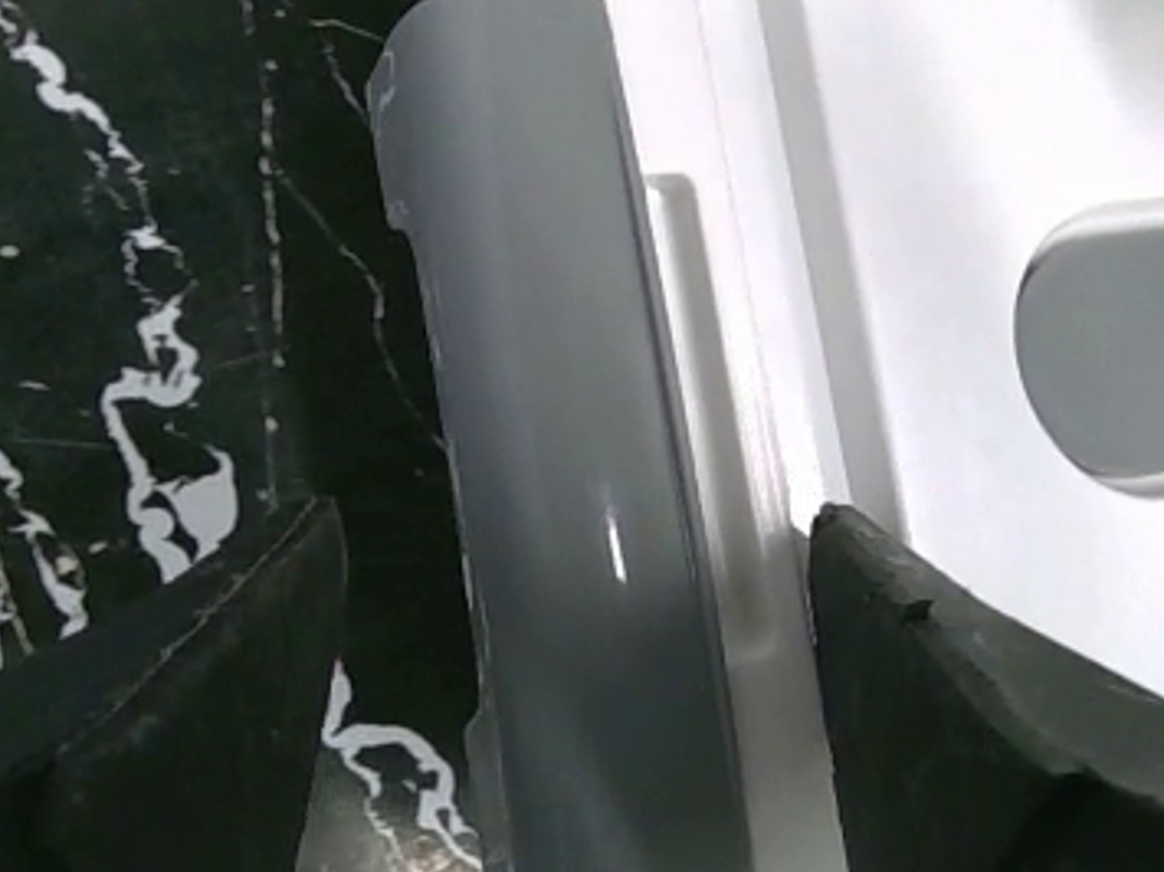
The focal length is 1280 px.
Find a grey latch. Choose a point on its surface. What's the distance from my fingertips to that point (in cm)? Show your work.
Where the fingertips would meet: pixel (568, 539), depth ≈ 14.9 cm
Grey latch: pixel (598, 745), depth ≈ 13.1 cm
Forward = object depth − fingertip depth = 13.1 − 14.9 = -1.8 cm
Right of the fingertips ≈ 0.3 cm
Down from the fingertips ≈ 1.9 cm
Straight-line distance = √(forward² + right² + down²) = √((-1.8)² + 0.3² + 1.9²) = 2.6 cm
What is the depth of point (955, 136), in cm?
16.4
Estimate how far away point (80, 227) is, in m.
0.28
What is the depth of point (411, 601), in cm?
28.3
